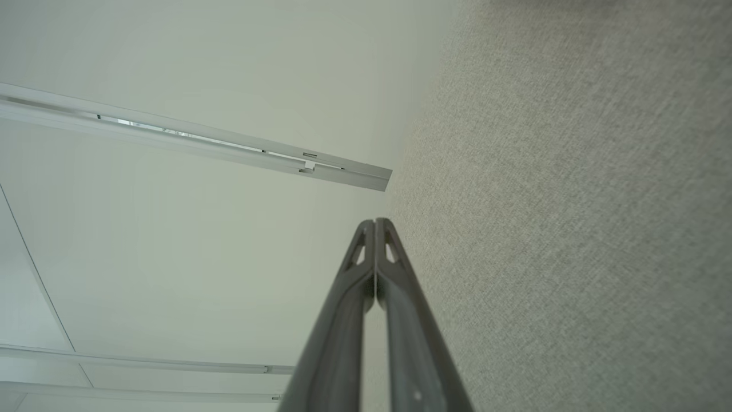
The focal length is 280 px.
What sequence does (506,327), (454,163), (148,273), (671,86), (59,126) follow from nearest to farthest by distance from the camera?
(671,86)
(506,327)
(454,163)
(59,126)
(148,273)

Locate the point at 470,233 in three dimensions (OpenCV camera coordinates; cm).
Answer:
(8.2, 2.2, 21.8)

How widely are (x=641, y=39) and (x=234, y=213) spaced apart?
842 millimetres

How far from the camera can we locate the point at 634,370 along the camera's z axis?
0.360ft

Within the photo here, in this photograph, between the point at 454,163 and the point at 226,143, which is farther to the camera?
the point at 226,143

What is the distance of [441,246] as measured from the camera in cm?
25.1

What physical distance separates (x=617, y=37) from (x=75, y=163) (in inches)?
38.85

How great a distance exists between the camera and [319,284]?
99.3cm

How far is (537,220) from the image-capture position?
0.165m

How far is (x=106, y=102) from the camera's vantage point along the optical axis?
0.608m

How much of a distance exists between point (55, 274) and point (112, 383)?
0.646m

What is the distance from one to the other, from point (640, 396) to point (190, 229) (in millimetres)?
928

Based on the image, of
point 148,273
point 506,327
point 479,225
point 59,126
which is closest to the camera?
point 506,327

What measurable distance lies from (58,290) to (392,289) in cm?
129.7

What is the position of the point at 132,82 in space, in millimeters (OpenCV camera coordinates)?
(-504, -263, 595)

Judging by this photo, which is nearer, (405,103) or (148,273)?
(405,103)

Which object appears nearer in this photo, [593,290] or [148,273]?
[593,290]

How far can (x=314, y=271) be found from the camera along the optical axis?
0.955 m

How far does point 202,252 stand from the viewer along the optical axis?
0.853m

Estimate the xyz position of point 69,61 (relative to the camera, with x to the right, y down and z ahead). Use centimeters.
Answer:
(-61.6, -29.7, 55.3)

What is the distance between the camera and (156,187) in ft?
2.376

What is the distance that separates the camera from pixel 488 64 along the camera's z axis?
9.58 inches

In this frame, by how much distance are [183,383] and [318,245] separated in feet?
3.106
